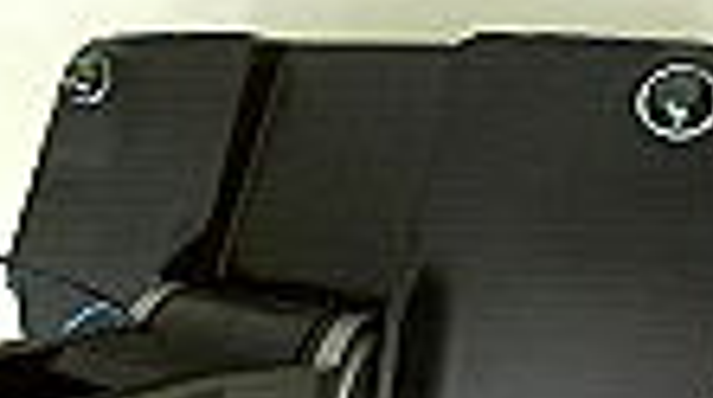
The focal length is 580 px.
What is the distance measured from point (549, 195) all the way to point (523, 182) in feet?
0.069

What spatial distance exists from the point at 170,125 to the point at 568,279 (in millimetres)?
387

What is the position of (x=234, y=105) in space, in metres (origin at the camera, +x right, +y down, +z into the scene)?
(-0.110, -0.085, 0.543)

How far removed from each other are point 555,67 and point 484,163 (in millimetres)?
91

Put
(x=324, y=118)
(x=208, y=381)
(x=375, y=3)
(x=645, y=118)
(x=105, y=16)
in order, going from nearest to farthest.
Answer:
(x=208, y=381)
(x=645, y=118)
(x=324, y=118)
(x=375, y=3)
(x=105, y=16)

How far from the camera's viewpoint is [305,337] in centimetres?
37.4

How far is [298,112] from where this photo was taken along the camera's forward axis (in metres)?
0.562

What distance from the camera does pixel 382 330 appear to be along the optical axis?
39.4cm

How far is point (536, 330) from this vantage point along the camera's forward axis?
15.67 inches

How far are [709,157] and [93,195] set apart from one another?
1.756 feet

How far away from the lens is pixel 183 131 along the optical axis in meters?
0.559

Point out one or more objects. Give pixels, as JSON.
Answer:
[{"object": "jointed bar", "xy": [157, 375]}]

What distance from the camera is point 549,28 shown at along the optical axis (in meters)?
0.720

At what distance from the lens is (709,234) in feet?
1.226

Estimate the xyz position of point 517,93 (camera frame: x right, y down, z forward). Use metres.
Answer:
(0.123, -0.081, 0.437)

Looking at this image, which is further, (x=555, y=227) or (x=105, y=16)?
(x=105, y=16)

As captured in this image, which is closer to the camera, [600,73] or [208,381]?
[208,381]

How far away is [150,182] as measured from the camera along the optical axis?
55.8 centimetres
